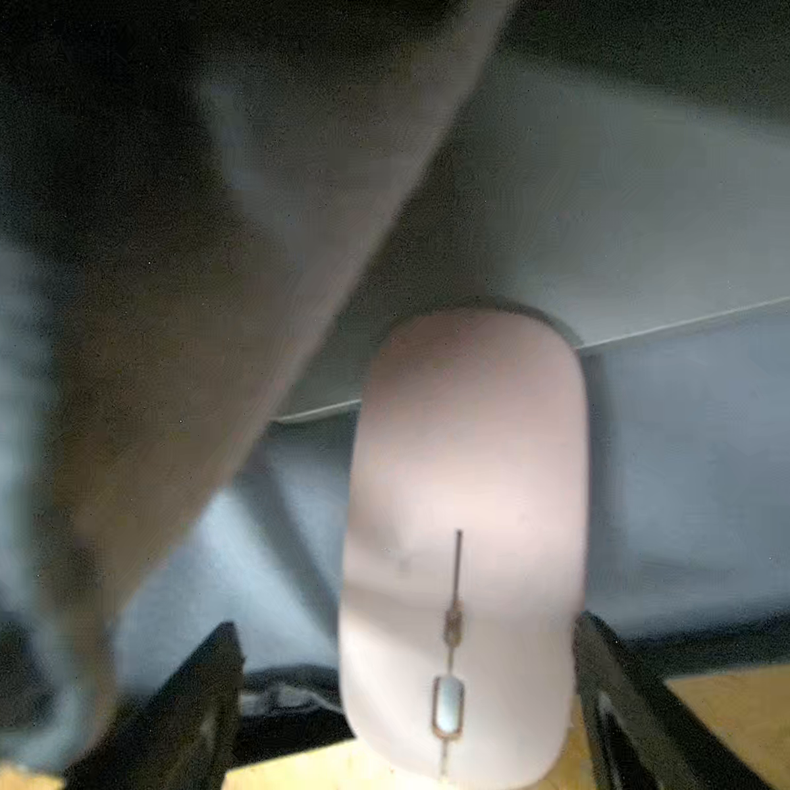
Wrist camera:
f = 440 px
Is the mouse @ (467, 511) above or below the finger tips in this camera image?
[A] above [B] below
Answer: A
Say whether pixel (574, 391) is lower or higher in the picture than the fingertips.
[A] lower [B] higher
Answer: B
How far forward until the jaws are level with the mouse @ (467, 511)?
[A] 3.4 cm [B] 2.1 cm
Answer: B
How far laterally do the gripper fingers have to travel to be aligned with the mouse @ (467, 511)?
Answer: right by 1.8 cm
